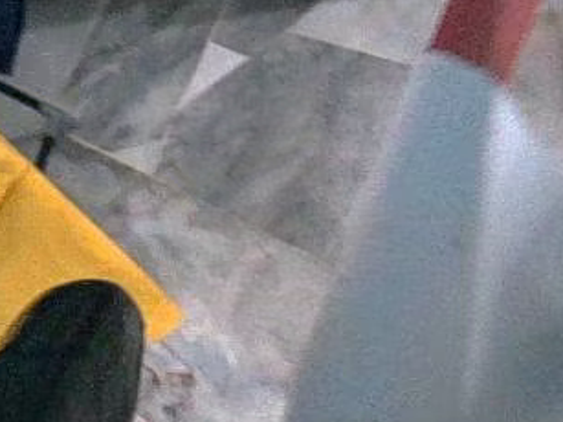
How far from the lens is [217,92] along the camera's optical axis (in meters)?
1.185

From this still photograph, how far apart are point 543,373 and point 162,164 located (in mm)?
1099

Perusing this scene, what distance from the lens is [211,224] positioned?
1.067 metres

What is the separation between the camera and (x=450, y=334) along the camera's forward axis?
9.2 centimetres

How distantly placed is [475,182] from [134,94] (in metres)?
1.232

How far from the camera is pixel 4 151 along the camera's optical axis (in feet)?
2.049

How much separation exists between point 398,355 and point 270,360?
85.0 cm

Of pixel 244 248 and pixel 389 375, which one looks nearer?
pixel 389 375

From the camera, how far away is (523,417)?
0.094 metres

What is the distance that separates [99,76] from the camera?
1.342m

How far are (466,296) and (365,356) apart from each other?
1.5 cm

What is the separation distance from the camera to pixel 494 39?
0.090 metres

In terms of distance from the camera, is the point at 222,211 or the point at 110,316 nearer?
the point at 110,316

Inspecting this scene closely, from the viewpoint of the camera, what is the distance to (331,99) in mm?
1071

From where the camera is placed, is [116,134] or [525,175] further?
[116,134]

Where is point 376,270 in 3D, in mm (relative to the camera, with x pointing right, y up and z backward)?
(12, -8, -93)

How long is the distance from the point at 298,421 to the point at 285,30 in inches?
44.34

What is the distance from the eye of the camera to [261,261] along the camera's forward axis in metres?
0.998

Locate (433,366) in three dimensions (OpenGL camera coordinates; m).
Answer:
(0.019, -0.020, -0.092)

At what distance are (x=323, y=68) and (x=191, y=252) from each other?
330mm

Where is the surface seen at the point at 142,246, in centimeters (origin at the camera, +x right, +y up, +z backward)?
(-20.6, -5.5, -111.0)
